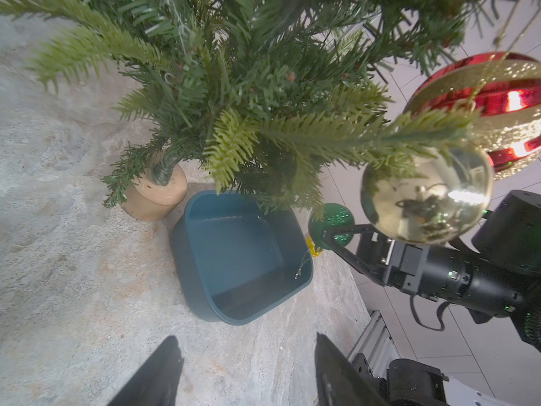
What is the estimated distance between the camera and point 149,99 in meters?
0.141

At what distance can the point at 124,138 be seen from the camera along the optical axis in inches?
11.93

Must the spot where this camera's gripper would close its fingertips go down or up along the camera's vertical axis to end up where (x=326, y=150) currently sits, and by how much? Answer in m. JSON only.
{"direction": "up", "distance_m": 0.077}

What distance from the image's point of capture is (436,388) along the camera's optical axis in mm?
362

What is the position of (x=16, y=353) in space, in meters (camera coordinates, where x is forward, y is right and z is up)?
(0.157, -0.201, -0.112)

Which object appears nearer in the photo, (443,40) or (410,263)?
(443,40)

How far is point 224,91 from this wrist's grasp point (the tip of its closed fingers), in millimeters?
110

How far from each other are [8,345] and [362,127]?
0.931 feet

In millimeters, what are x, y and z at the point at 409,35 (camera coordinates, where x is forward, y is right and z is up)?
(131, 74, 84)

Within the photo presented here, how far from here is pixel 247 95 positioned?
4.63 inches

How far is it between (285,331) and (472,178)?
13.78 inches

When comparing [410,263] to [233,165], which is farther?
[410,263]

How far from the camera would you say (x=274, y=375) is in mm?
328

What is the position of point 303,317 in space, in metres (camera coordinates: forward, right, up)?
(0.427, 0.059, -0.201)

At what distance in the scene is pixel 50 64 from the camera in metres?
0.081

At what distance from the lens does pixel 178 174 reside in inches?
11.23

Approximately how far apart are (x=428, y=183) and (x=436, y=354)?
73.9 centimetres

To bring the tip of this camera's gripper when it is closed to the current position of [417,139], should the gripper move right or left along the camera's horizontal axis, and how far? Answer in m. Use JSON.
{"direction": "right", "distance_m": 0.063}

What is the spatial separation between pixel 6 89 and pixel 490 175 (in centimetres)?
41.3

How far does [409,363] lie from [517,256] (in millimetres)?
254

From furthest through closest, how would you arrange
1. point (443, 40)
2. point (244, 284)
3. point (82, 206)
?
point (244, 284) → point (82, 206) → point (443, 40)

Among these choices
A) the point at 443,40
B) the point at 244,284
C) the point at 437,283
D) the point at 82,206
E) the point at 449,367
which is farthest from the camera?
the point at 449,367

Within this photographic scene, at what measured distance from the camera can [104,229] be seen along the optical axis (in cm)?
23.9

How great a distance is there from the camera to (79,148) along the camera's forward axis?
0.254m

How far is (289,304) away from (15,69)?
0.489 m

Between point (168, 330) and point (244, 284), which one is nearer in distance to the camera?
point (168, 330)

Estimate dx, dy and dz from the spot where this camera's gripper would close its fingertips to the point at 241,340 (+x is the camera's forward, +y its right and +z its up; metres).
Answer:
(0.217, -0.034, -0.128)
